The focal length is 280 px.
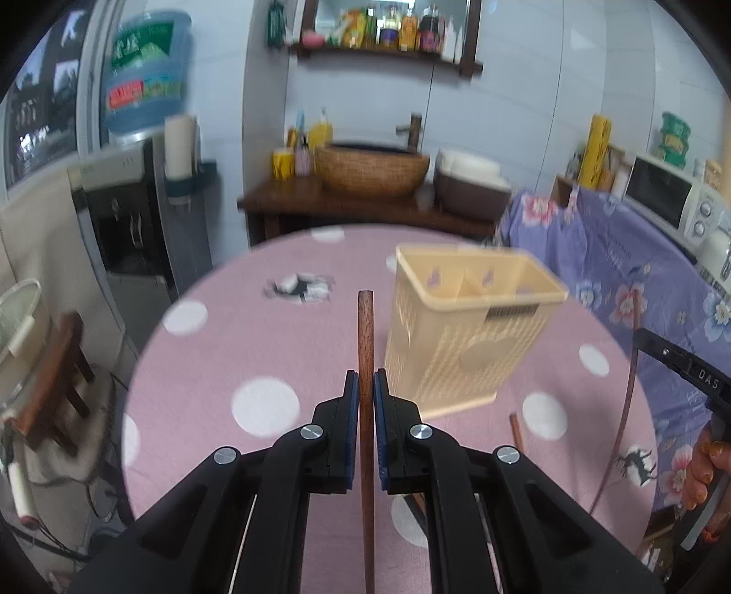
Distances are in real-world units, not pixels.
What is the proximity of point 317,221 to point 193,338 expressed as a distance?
672mm

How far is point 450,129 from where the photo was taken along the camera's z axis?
968 millimetres

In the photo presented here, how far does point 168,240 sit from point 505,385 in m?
0.87

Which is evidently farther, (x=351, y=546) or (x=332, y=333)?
(x=332, y=333)

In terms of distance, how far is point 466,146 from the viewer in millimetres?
1010

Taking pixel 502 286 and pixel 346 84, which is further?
pixel 346 84

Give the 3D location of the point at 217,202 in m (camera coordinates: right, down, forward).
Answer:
(-0.502, -0.353, 0.805)

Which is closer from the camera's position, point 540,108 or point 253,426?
point 253,426

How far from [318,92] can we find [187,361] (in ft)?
3.67

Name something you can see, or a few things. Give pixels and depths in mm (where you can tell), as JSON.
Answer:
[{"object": "pink dotted table", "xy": [238, 347], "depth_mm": 312}, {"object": "cream holder", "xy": [471, 338], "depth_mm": 192}, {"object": "wooden chopstick", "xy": [366, 334]}]

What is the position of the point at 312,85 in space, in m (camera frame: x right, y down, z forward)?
(-0.221, -0.904, 0.867)

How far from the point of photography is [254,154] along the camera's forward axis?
0.78m

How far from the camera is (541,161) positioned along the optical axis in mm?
994

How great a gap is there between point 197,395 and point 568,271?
3.282ft

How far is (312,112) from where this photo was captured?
0.94m

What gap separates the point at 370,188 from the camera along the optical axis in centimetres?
76.4

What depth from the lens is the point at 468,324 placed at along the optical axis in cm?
17.9

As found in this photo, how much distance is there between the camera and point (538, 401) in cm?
28.7
